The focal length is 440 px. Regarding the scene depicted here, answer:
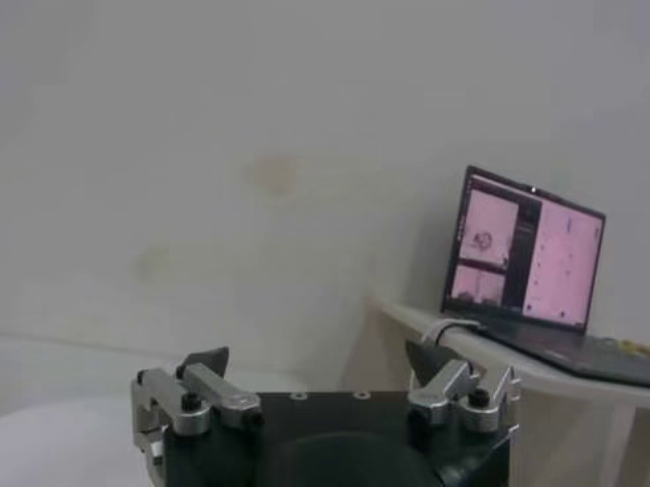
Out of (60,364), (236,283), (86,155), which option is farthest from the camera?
(236,283)

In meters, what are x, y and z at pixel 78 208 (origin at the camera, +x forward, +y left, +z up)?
(0.621, 0.363, 0.052)

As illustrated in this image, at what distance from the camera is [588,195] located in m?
0.957

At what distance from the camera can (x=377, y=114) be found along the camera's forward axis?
2.565 ft

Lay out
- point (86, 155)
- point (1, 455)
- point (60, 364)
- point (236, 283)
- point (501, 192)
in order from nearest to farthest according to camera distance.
point (1, 455) < point (60, 364) < point (86, 155) < point (236, 283) < point (501, 192)

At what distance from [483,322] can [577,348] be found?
13.8 centimetres

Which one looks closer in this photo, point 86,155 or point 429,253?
point 86,155

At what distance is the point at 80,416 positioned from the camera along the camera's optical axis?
40.4 centimetres

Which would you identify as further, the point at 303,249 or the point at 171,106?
the point at 303,249

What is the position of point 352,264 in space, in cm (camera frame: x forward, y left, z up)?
(78.3, -4.8, -3.7)

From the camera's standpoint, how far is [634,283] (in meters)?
1.019

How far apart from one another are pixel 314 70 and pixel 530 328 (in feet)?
1.875

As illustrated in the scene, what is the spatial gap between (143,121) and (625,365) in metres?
0.773

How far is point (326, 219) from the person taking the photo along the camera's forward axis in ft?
2.494

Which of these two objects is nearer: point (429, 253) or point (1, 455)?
point (1, 455)

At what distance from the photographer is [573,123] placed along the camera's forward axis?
3.051 ft

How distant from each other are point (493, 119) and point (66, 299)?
81.3 centimetres

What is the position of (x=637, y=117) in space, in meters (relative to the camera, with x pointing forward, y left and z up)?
(0.986, -0.679, 0.275)

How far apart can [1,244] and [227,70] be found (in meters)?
0.419

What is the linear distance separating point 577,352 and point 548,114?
1.683ft

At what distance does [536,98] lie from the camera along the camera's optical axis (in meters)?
0.895

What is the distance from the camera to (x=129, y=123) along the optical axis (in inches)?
25.22

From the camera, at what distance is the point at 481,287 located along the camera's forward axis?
0.773 metres
